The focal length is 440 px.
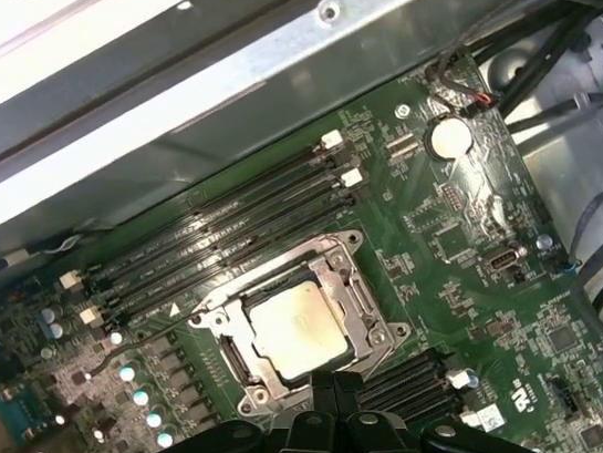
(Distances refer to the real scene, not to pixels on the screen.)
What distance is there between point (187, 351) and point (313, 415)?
14.6cm

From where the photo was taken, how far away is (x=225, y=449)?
0.340 ft

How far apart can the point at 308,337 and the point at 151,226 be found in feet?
0.337

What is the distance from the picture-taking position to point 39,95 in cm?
8.0

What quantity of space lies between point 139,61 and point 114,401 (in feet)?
0.738

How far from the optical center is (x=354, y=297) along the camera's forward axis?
0.231m

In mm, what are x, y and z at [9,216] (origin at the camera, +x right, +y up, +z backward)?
(-56, 2, -84)

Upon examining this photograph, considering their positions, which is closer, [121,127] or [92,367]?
[121,127]

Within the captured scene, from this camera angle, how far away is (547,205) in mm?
244

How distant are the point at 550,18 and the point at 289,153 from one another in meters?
0.161

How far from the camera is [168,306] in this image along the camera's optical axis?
0.241m

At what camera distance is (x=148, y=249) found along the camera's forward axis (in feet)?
0.777

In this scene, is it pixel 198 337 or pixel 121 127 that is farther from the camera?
pixel 198 337

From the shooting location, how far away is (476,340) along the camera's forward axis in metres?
0.238

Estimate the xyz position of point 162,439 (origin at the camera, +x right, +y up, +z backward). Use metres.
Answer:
(-0.076, -0.116, -0.239)

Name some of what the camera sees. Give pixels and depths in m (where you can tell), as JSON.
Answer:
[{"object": "green motherboard", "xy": [453, 271], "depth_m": 0.235}, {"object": "grey case wall", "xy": [288, 73]}, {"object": "cpu", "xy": [303, 330], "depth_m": 0.232}]

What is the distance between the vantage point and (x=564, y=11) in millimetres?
230

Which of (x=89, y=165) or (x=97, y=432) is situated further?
(x=97, y=432)
